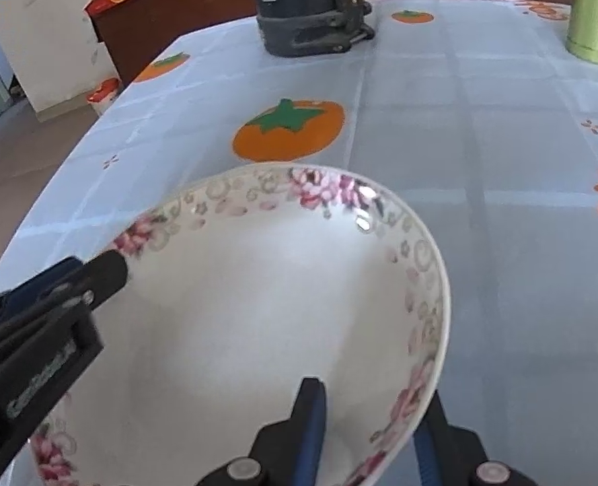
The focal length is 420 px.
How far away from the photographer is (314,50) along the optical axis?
0.40m

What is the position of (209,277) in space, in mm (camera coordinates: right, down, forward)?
(-43, 16, 195)

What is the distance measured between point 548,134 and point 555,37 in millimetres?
228

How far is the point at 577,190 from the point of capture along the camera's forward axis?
0.674 ft

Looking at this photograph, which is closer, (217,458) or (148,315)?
(217,458)

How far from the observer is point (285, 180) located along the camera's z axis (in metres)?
0.19

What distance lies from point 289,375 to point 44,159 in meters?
3.21

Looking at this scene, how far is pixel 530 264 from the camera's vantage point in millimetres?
182

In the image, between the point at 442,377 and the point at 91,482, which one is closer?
the point at 91,482

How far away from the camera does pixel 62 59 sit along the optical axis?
2.76 m

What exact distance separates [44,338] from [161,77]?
0.49 metres

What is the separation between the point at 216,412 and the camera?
0.15m

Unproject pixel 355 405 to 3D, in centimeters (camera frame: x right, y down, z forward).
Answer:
(1.8, 5.5, 13.0)

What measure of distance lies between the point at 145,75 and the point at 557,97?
0.51m

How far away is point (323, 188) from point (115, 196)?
0.710ft

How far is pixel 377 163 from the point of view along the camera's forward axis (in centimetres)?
25.9

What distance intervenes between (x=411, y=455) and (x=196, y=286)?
0.12 m

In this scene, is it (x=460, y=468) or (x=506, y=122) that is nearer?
(x=460, y=468)

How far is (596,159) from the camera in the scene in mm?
220

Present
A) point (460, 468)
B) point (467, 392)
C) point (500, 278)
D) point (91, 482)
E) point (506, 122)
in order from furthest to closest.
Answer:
point (506, 122)
point (500, 278)
point (467, 392)
point (91, 482)
point (460, 468)

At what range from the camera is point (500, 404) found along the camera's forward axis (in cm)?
14.2

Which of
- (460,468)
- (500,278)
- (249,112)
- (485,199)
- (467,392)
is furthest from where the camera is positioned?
(249,112)

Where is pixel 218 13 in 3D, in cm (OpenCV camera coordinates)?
(-48.3, -126.2, 199.3)
